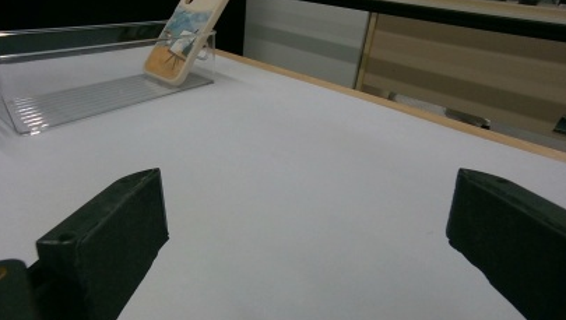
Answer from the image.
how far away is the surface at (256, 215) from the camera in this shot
22.4 centimetres.

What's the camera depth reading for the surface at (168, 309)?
15.8 centimetres.

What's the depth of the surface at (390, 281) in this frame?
18.5 centimetres.

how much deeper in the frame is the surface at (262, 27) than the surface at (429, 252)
149.6 centimetres.

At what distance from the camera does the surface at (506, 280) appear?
7.6 centimetres.

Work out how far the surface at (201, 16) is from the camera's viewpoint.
41.8 centimetres.

